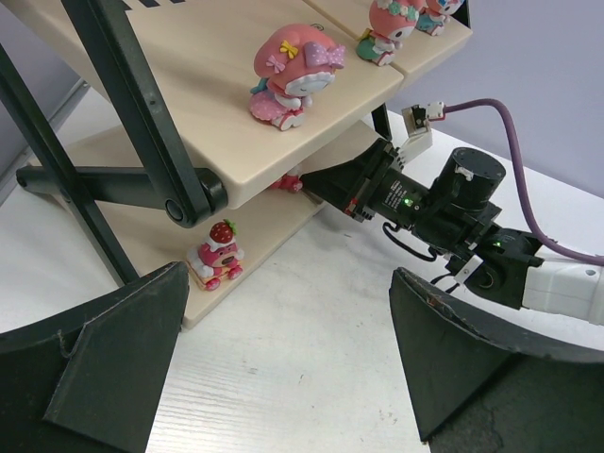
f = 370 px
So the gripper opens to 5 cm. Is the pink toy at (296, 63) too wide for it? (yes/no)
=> No.
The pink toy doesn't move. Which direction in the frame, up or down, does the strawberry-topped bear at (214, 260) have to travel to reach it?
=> Up.
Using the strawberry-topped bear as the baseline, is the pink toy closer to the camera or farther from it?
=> Closer.
